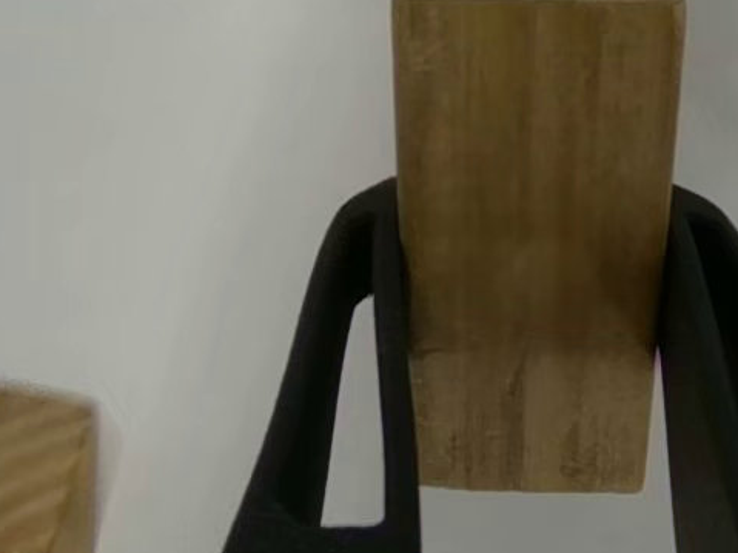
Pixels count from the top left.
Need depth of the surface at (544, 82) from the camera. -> 9.9 cm
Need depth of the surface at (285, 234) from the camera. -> 19.7 cm
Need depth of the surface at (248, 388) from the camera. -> 21.4 cm
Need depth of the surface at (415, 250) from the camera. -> 11.0 cm
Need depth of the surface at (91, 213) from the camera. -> 20.1 cm
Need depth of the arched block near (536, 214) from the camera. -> 10.6 cm
